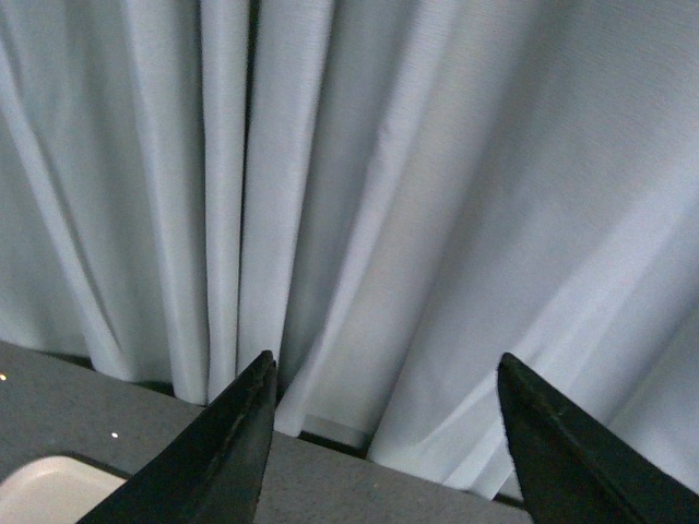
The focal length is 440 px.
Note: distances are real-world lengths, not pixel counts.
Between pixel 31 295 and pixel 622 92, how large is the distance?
54.7 centimetres

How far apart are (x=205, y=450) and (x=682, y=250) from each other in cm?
29.4

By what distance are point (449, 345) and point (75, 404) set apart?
1.269ft

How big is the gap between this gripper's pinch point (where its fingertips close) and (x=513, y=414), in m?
0.029

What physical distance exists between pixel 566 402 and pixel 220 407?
0.064 m

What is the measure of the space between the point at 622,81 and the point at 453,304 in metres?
0.165

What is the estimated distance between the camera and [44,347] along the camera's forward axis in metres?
0.502

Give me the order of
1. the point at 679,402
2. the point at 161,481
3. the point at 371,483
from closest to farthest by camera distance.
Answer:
the point at 161,481 → the point at 679,402 → the point at 371,483

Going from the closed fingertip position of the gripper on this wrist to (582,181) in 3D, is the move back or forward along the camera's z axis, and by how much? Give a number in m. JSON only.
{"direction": "forward", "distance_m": 0.123}

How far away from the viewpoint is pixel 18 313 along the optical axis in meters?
0.467

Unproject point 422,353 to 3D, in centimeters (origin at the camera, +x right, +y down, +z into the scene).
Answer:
(5.8, 6.9, 34.9)

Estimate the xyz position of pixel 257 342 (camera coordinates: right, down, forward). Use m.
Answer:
(-0.081, 0.066, 0.382)

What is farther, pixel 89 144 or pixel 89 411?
pixel 89 411

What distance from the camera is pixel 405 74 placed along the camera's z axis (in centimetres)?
22.2

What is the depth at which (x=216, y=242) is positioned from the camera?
1.051ft

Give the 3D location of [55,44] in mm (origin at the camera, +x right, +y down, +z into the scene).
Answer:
(-197, -149, 288)

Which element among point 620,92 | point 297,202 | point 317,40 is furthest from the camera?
point 297,202

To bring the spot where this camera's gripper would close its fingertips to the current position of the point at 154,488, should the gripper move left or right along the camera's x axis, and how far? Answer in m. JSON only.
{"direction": "left", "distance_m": 0.035}

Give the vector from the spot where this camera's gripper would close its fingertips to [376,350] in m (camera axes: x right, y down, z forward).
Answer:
(0.015, 0.051, 0.281)

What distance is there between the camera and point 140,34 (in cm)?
24.2

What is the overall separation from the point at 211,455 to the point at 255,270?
272 millimetres

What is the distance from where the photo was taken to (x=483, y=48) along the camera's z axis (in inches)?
8.90

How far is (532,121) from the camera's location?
23.0 cm

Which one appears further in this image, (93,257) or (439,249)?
(93,257)

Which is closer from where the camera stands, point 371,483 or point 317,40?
point 317,40

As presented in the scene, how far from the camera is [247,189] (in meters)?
0.298

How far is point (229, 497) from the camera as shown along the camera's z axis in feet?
0.236
